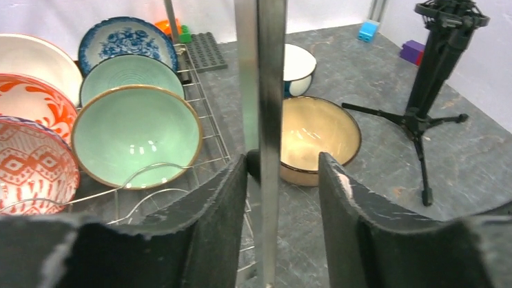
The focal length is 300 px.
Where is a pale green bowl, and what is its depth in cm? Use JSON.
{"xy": [136, 129], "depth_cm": 31.6}
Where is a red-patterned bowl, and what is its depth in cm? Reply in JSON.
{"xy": [33, 164], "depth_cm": 30.1}
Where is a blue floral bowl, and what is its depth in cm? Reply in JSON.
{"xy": [122, 36], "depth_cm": 40.6}
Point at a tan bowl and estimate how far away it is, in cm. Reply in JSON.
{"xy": [321, 129], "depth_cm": 41.6}
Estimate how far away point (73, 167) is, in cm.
29.5
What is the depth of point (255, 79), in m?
0.101
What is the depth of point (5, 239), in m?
0.032
